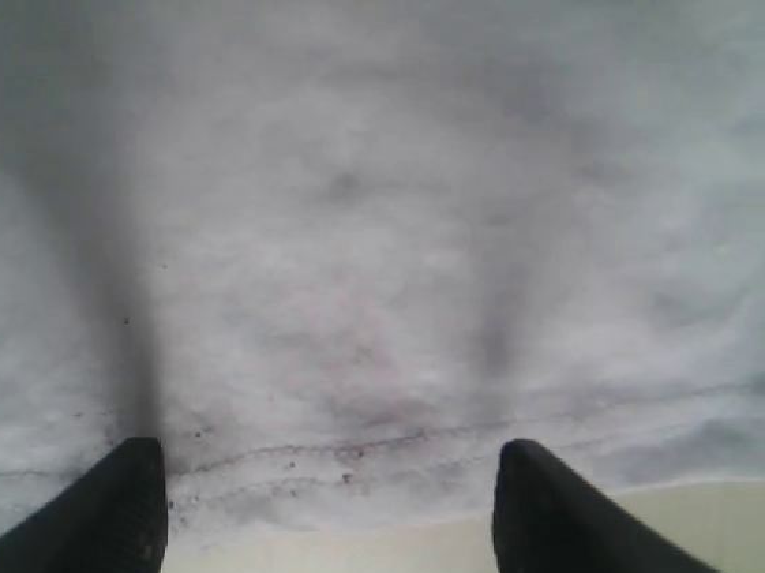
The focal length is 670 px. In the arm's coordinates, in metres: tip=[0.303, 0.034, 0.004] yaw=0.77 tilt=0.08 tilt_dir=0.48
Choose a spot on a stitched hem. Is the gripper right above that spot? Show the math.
Stitched hem: at (345, 450)
Going straight down, the gripper lands at: (318, 422)
Gap right in the picture ≈ 0.006 m
Gap up in the picture ≈ -0.008 m
Picture right, in the arm's axes = (cos(yaw), sin(yaw)) = (cos(0.77), sin(0.77)) = (0.718, 0.696)
Picture up, in the arm's axes = (-sin(yaw), cos(yaw)) = (-0.696, 0.718)
Move = gap right × picture right + gap up × picture up = 0.006 × (0.718, 0.696) + (-0.008) × (-0.696, 0.718) = (0.010, -0.002) m
Goal = tip + move = (0.303, 0.034) + (0.010, -0.002) = (0.313, 0.032) m
Length of the move = √(0.010² + (-0.002)²) = 0.010 m
Lined up (within 0.02 m)? 0.010 < 0.02, so yes
